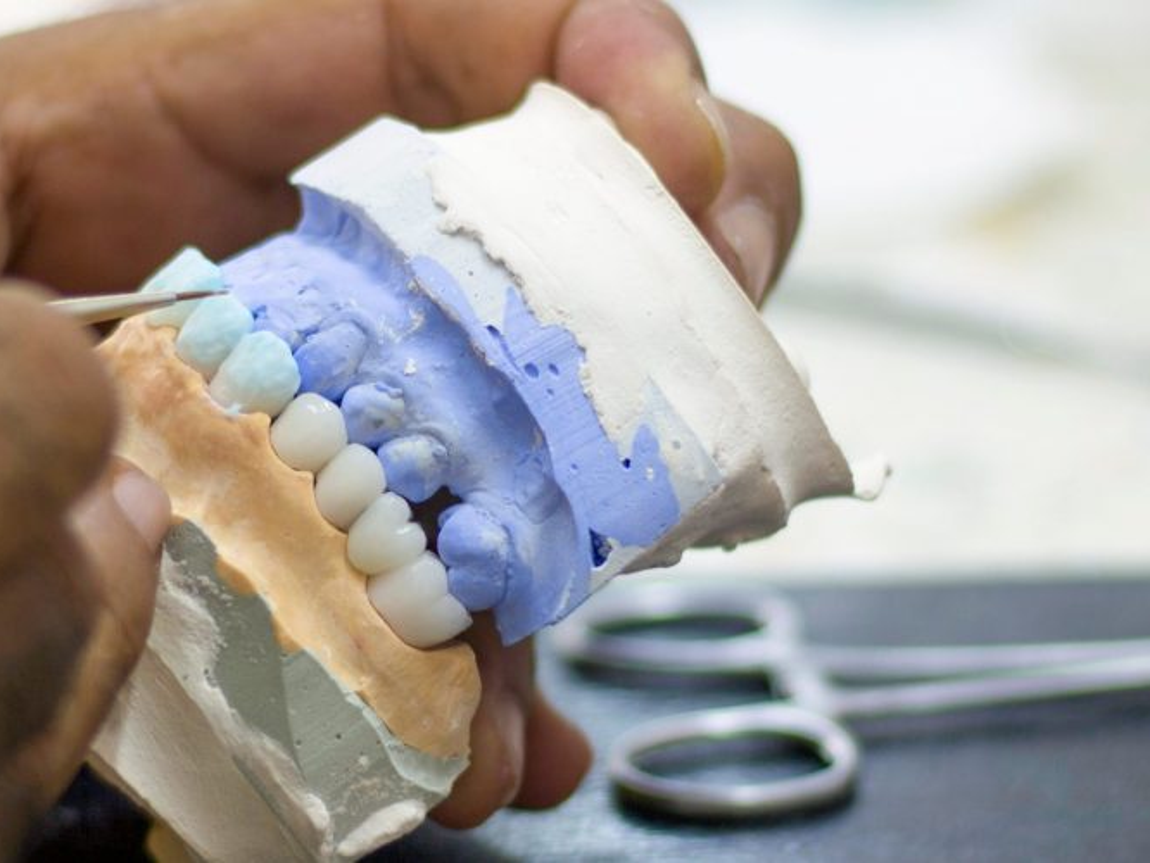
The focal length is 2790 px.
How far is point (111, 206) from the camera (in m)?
0.389
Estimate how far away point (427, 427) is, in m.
0.294
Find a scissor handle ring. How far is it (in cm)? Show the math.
Position in the image: (736, 793)
Opposite edges: (608, 768), (857, 760)
Size in the image = √((857 - 608)² + (768 - 760)²) = 249 px
Physical size ≈ 3.1 cm
Distance = focal length · physical size / size in the image = 2790 · 3.1 / 249 = 34.7 cm
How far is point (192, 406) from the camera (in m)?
0.299
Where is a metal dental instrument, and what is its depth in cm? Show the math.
Position in the image: (121, 302)
Opposite edges: (50, 308), (225, 292)
Size in the image = √((225 - 50)² + (308 - 292)²) = 176 px
Physical size ≈ 1.7 cm
Distance = focal length · physical size / size in the image = 2790 · 1.7 / 176 = 26.9 cm
